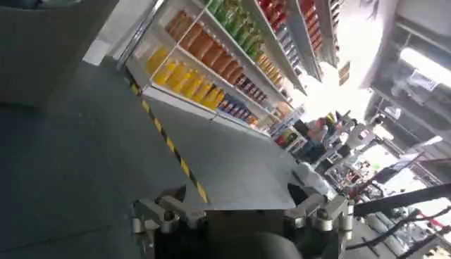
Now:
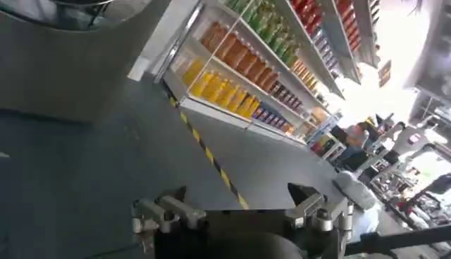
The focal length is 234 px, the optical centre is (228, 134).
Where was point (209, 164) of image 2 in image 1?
[170, 154]
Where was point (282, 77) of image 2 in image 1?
[248, 70]
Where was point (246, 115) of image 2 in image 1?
[211, 106]
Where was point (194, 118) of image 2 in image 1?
[156, 107]
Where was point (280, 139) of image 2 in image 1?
[245, 130]
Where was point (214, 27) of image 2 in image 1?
[180, 16]
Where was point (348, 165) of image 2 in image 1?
[309, 157]
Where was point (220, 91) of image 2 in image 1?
[185, 81]
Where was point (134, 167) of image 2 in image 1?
[88, 154]
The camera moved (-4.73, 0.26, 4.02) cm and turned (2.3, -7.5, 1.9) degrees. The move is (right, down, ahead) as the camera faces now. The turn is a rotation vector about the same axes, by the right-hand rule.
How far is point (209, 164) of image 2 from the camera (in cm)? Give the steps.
In image 1: (170, 154)
Lens distortion: small
With the camera's turn undone = (170, 154) rotated by (-2.3, 7.5, -1.9) degrees = (202, 164)
Parallax in x = 202 - 209 = -7 px, too small to triangulate
Depth ≈ 136.1 cm
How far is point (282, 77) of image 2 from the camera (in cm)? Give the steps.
In image 1: (248, 70)
Lens distortion: small
With the camera's turn undone = (248, 70) rotated by (-2.3, 7.5, -1.9) degrees = (277, 78)
Parallax in x = 277 - 282 = -5 px, too small to triangulate
Depth ≈ 259.0 cm
